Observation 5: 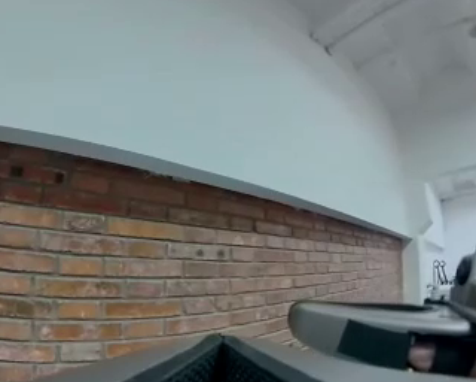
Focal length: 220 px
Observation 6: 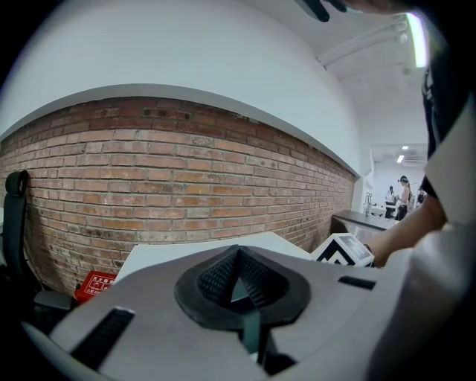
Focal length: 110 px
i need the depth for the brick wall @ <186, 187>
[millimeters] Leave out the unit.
493
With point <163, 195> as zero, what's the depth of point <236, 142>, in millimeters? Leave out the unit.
125
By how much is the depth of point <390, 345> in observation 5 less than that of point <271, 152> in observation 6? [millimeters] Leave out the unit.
604
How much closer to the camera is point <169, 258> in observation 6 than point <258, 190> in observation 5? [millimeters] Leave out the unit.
436
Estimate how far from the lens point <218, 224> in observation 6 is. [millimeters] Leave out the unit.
577
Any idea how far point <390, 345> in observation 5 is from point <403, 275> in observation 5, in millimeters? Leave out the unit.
2956
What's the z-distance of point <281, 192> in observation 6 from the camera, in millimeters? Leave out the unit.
751
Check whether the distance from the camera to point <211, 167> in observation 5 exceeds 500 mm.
yes
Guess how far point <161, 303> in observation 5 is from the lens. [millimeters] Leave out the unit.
588
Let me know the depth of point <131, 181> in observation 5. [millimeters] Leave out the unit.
638
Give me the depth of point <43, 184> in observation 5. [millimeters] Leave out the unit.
480
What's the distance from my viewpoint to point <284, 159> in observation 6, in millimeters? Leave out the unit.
740
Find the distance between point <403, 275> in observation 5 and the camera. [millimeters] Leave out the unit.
2195
